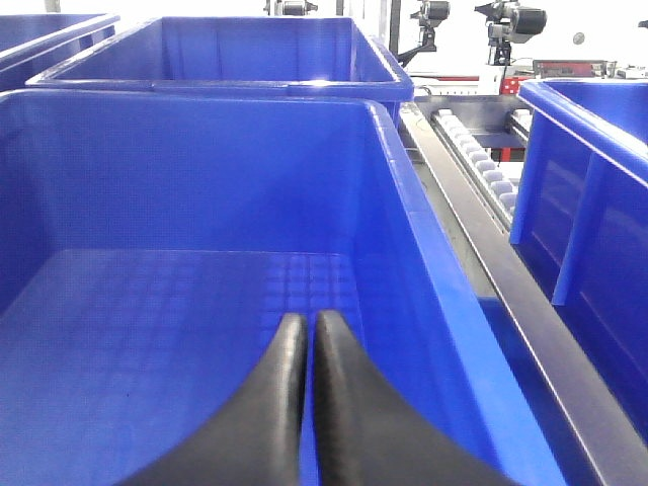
how far away is the spot at x=254, y=394 from the spot at x=521, y=205
Give it in inches. Tell me briefly.
Answer:
Close to 18.8 inches.
Which one is more in the foreground, the spot at x=521, y=205 or the spot at x=274, y=299? Answer in a sentence.
Answer:
The spot at x=274, y=299 is closer to the camera.
What's the straight distance from the spot at x=168, y=75 over to the spot at x=137, y=227? Give it in inches. Tell me briefly.
Answer:
Straight line: 18.7 inches.
